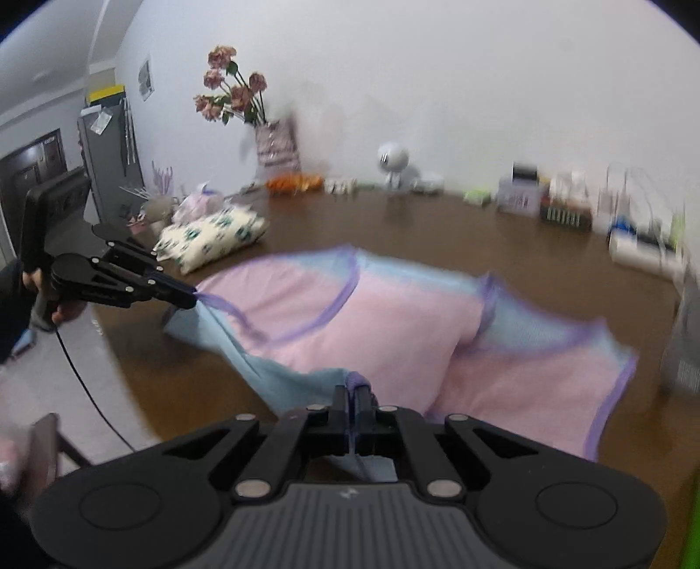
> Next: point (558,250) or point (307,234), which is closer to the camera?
Point (558,250)
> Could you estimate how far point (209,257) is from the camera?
503 millimetres
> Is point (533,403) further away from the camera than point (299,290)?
No
